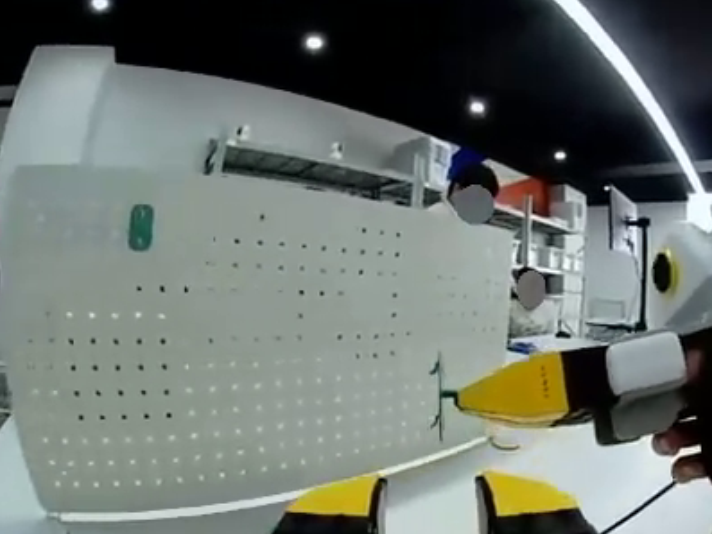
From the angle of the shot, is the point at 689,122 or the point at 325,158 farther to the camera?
the point at 689,122

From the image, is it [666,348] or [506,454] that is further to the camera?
[506,454]

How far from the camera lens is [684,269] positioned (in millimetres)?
137

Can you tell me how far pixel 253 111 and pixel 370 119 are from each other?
1.148m

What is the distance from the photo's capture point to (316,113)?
10.340ft

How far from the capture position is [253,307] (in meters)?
0.395

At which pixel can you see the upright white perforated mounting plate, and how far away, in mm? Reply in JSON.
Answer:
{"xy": [244, 335], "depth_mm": 390}

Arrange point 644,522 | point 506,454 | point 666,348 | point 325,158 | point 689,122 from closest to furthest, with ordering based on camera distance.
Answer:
point 666,348 < point 644,522 < point 506,454 < point 325,158 < point 689,122

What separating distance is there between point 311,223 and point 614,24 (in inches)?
119.59

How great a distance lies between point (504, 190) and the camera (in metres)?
4.355

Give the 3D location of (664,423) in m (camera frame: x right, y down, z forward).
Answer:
(0.128, 0.065, 0.110)

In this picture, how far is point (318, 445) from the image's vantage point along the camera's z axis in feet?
1.411

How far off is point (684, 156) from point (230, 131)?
4.380 metres

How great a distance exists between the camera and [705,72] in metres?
1.910

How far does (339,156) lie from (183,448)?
2447 mm

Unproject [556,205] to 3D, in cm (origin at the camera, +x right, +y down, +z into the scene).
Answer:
(272.3, -90.7, 465.4)

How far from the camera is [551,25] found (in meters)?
2.176

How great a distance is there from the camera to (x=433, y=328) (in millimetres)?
520
